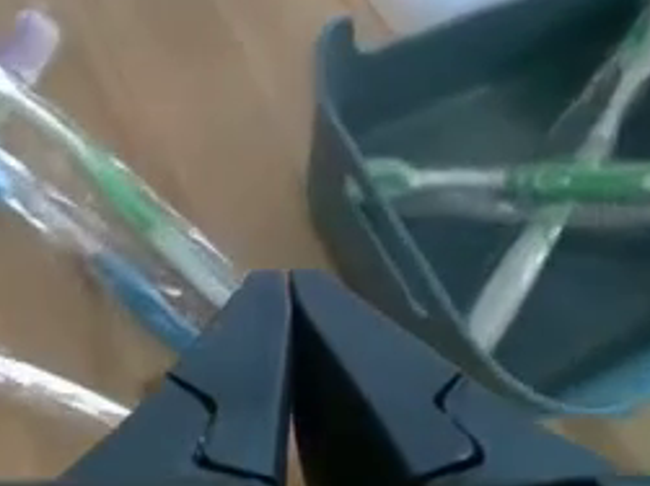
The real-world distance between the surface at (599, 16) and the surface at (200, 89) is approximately 17.0 centimeters.
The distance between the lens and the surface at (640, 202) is 32.2 centimeters.
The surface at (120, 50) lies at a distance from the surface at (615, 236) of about 20.9 centimeters.
